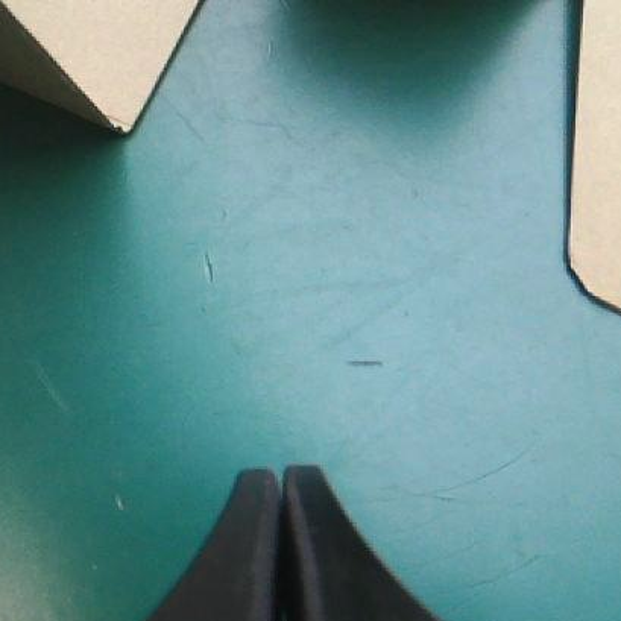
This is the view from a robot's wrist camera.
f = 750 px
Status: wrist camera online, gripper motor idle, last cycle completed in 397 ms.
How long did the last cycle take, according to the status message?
397 ms
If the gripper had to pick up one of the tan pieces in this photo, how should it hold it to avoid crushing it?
Lightly, by a thin edge
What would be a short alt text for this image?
Gripper above a scratched teal surface with cardboard
Relative to the gripper's current aim, how far over and up or down is the point near 50,44, in cm? Roughly is fine.
left: 5, then up: 7
Can you tell how far the point near 50,44 is from the camera, in cm? Roughly is fine. Number only.
17
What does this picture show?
Dark gripper fingers point in from the bottom over a scuffed blue-green surface, with tan cardboard-like pieces at the upper left and right edges.
